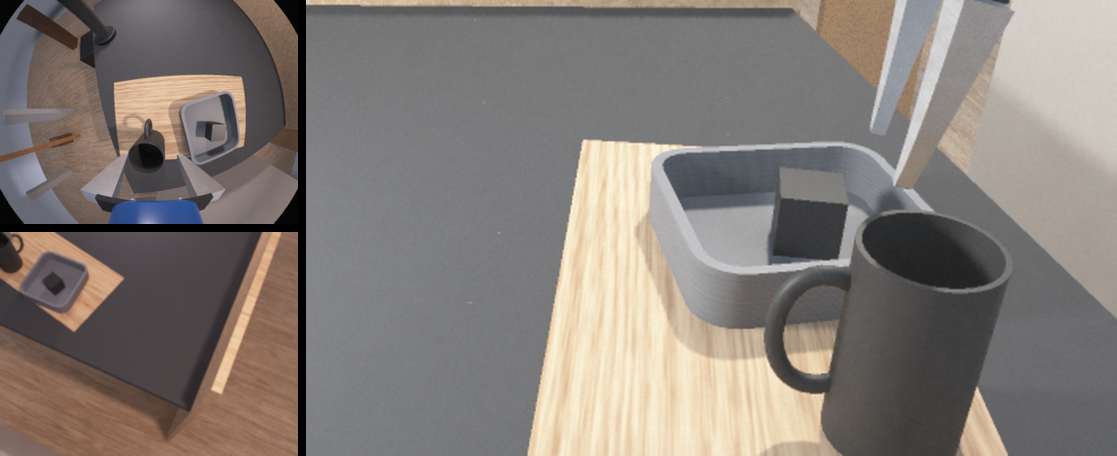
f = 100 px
farther from camera: the mug at (147, 153) or the cube at (215, 131)? -> the mug
Depth reading at the spot at (207, 147) in inches? Roughly is fine. Don't use digits. -> eleven inches
So how far away from us is the spot at (69, 37) in this picture in inches? Roughly is fine. Don't use digits. -> forty-five inches
Check which of the spot at (103, 99) and the tray at (209, 114) is farther from the camera. -> the spot at (103, 99)
Is the spot at (196, 155) nearer to the camera than the spot at (67, 103), or the other way round? -> the spot at (196, 155)
Need depth of the spot at (236, 50) from the camera. Measure in inches. Roughly is fine. Don't use digits. -> ten inches
Could you work out the distance between the cube at (215, 131) and the mug at (147, 153) in inches? Roughly is fine. Don't use digits. -> eight inches
